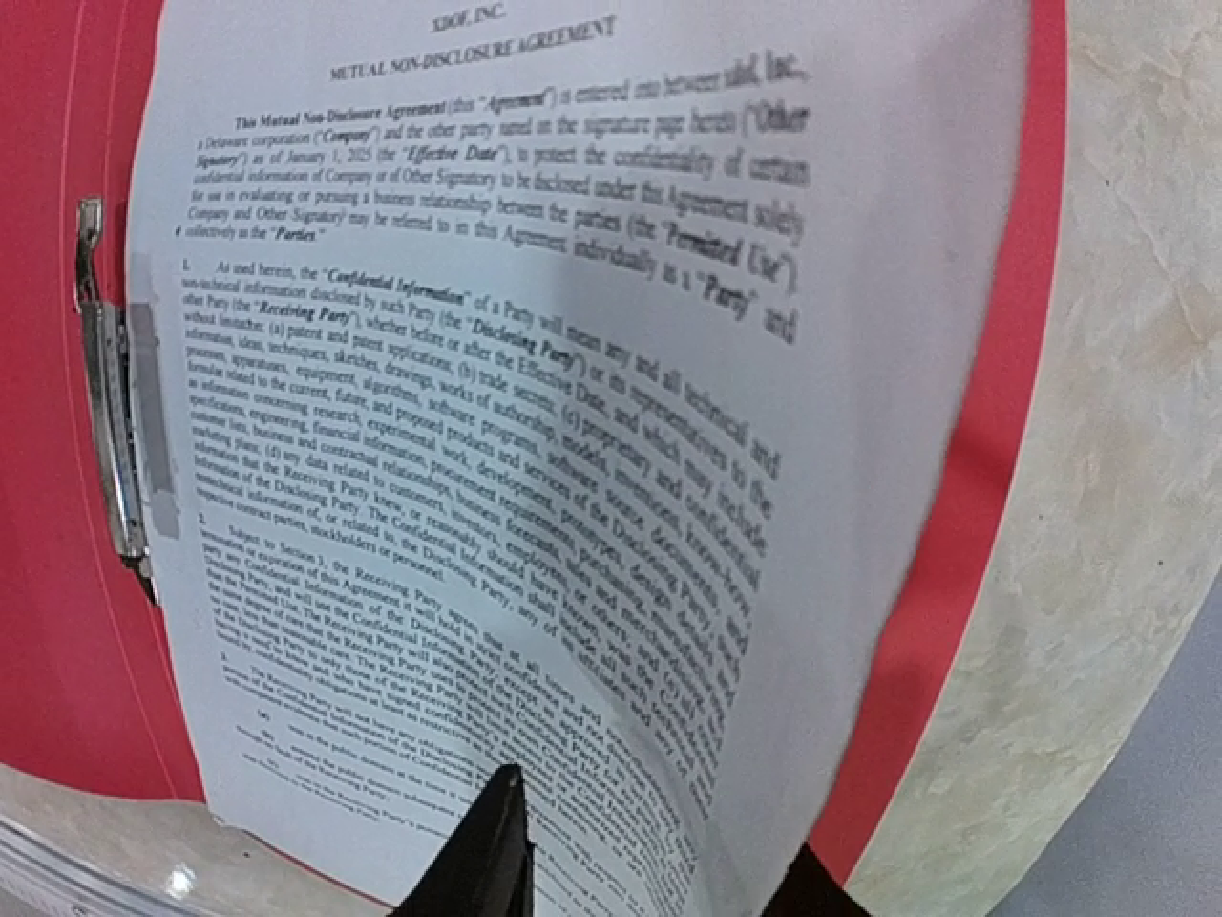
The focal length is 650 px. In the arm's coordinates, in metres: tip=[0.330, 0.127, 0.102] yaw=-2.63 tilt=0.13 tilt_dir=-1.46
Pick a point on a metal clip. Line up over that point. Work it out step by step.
Metal clip: pixel (104, 323)
Going straight down, the gripper lands at: (600, 543)
Gap right in the picture ≈ -0.135 m
Gap up in the picture ≈ 0.074 m
Picture right, in the arm's axes = (cos(yaw), sin(yaw)) = (cos(-2.63), sin(-2.63)) = (-0.872, -0.490)
Picture up, in the arm's axes = (-sin(yaw), cos(yaw)) = (0.490, -0.872)
Move = gap right · picture right + gap up · picture up = -0.135 · (-0.872, -0.490) + 0.074 · (0.490, -0.872) = (0.154, 0.002) m
New position = tip + move = (0.330, 0.127) + (0.154, 0.002) = (0.484, 0.129) m
Length of the move = √(0.154² + 0.002²) = 0.154 m
Lined up before the move (within 0.02 m)? 0.154 ≥ 0.02, so no
